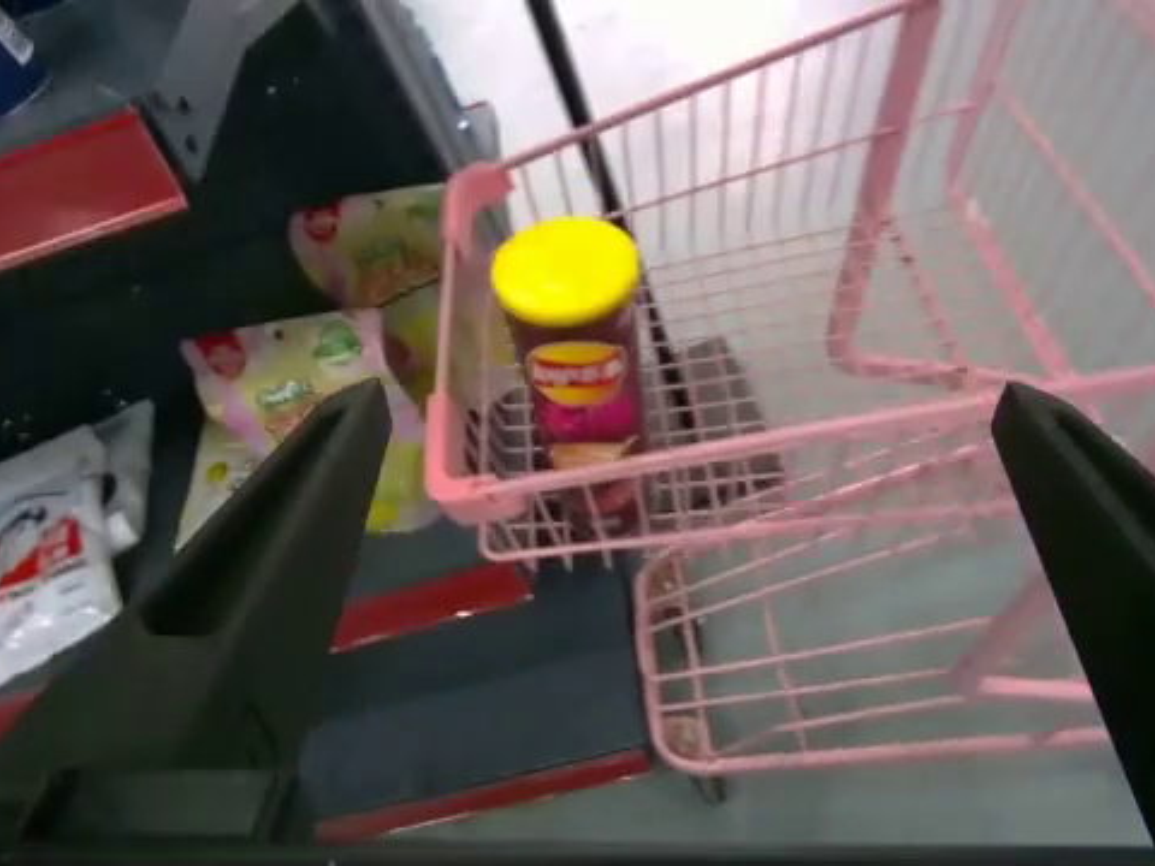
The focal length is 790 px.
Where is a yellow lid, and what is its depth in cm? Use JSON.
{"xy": [569, 263], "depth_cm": 37.1}
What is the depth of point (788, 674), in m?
1.03
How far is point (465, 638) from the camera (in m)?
1.03
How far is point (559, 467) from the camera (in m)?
0.46
